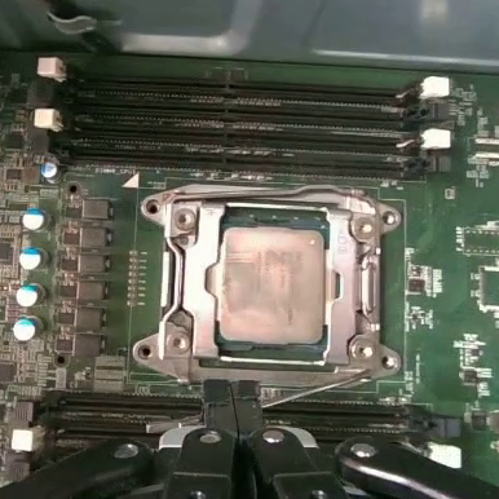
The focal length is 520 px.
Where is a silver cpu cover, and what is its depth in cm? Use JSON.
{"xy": [273, 303], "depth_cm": 19.1}
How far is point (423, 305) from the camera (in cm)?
20.1
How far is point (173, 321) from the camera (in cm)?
19.5
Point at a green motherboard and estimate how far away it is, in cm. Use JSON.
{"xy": [498, 281], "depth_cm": 20.2}
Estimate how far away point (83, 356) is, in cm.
18.9
